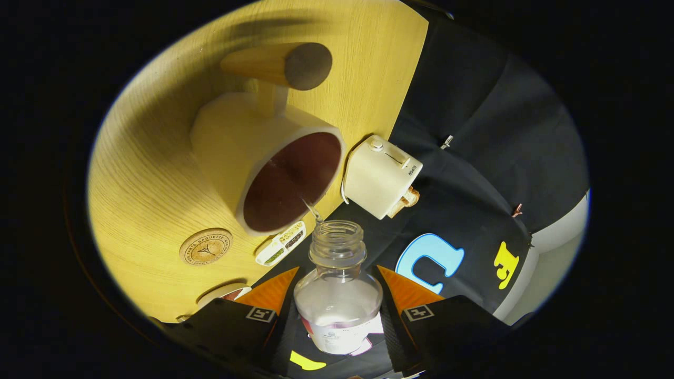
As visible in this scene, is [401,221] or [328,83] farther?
[401,221]

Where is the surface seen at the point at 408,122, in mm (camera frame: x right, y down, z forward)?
(394, -496, 874)

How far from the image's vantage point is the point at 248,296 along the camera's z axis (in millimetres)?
77

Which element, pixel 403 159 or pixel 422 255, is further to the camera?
pixel 422 255

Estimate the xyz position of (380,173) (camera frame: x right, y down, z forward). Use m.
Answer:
(0.083, -0.057, 0.362)

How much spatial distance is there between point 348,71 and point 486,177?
1.030 m

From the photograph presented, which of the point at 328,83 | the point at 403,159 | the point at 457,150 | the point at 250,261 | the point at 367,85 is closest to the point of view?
the point at 328,83

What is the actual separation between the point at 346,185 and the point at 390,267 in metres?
0.384

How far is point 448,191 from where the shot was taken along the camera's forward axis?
2.527 ft

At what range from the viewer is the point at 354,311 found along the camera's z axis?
8.0 cm

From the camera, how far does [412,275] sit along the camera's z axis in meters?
0.554

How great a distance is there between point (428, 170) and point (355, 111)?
0.717 m

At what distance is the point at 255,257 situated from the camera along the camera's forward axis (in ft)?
1.027

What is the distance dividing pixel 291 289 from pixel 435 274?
68.8 cm

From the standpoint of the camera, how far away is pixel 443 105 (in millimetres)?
665

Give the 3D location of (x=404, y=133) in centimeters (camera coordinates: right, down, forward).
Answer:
(37.4, -43.0, 91.5)

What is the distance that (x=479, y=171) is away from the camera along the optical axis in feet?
2.532

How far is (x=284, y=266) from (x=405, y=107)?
1.072 metres

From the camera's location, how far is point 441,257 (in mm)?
593

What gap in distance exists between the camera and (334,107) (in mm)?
230

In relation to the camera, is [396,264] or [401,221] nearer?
[396,264]

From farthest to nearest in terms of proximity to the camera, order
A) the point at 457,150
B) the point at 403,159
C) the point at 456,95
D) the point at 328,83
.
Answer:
the point at 457,150 > the point at 456,95 > the point at 403,159 > the point at 328,83

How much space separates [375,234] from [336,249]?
1.841 feet
